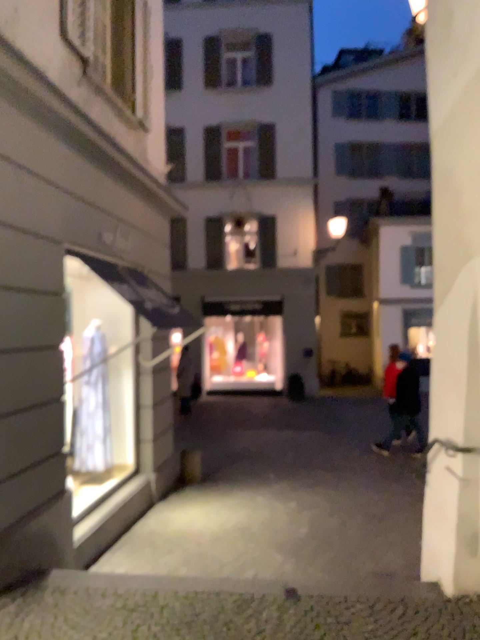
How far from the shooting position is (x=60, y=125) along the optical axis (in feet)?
13.4

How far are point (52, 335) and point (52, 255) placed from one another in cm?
61

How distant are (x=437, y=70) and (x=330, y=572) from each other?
390cm

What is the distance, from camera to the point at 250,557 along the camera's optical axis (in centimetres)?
479

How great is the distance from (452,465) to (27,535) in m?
2.82

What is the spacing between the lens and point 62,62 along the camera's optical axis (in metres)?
4.50

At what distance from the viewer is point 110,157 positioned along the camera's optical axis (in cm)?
500

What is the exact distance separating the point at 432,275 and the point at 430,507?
1507 mm

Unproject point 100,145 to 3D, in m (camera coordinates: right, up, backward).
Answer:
(-1.23, 1.48, -4.75)

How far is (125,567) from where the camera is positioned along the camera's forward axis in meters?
4.71

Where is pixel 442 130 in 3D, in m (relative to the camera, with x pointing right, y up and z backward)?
(1.32, 1.19, -3.49)

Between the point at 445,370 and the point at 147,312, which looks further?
the point at 147,312

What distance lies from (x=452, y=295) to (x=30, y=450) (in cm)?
298

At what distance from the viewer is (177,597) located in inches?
129

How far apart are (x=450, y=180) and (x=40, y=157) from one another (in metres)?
2.83

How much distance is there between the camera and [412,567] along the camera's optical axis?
13.0 feet

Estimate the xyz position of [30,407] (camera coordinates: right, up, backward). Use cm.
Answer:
(-144, -65, -371)

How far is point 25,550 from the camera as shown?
3670 mm

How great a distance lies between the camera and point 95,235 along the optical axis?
192 inches
